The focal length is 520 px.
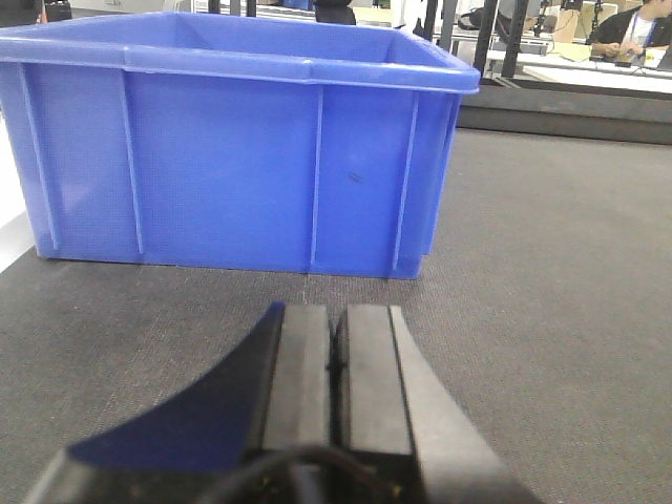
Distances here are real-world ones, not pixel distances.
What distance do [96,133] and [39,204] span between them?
0.077m

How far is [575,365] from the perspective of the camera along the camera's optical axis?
34.5 cm

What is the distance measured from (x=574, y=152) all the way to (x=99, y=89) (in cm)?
78.0

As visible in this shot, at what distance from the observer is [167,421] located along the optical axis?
0.073m

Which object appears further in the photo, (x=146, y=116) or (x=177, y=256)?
(x=177, y=256)

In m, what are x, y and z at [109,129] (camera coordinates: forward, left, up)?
(0.366, 0.151, 0.069)

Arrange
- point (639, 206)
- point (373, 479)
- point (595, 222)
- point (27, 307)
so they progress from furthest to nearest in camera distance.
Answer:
point (639, 206), point (595, 222), point (27, 307), point (373, 479)

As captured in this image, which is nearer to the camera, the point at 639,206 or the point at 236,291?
the point at 236,291

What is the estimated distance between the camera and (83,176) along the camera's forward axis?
1.255 feet

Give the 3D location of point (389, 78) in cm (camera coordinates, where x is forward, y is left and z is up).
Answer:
(34.6, -4.4, 10.0)

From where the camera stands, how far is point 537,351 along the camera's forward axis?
1.166 ft

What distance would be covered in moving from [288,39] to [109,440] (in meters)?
0.759

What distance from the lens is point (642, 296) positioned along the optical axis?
1.454 ft

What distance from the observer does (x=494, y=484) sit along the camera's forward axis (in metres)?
0.065

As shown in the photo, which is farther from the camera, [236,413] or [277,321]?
[277,321]

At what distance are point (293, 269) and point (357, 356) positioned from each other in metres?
0.328

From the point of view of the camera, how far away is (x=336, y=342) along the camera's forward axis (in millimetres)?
101

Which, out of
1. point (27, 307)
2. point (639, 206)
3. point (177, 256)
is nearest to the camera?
point (27, 307)

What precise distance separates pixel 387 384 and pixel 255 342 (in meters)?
0.027

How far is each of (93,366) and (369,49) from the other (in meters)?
0.595

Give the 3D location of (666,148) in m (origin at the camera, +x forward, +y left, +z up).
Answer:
(0.968, -0.637, 0.147)

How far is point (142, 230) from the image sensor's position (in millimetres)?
403

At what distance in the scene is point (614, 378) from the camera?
33.6cm
